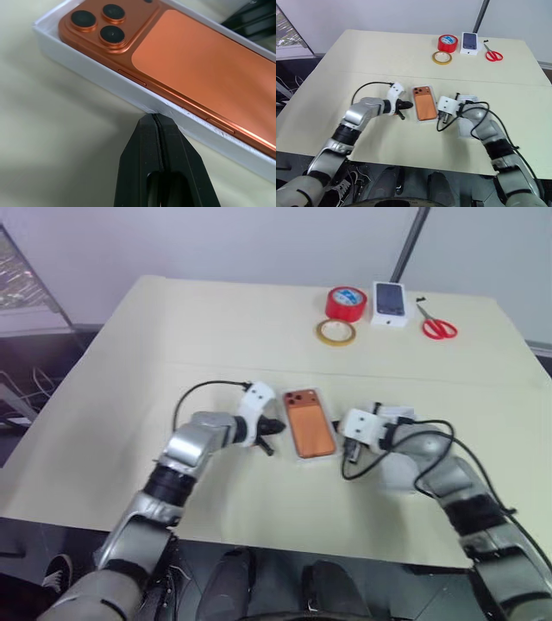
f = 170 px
1. Need depth of the surface at [84, 110] from the camera. (Unit: cm) Number only.
9
2. distance camera the shallow white box near [107, 79]
(Unit: cm) Number only.
9
3. Say the depth of the surface at [41, 146]. (Unit: cm) Number only.
8
4. In this picture, how far from the camera is the surface at [47, 18]? (Unit: cm) Number only.
9
5. What's the range from the camera to the surface at [234, 175]? (Unit: cm) Number only.
10
6. What depth does the camera see the surface at [218, 159] at? (Unit: cm) Number only.
10
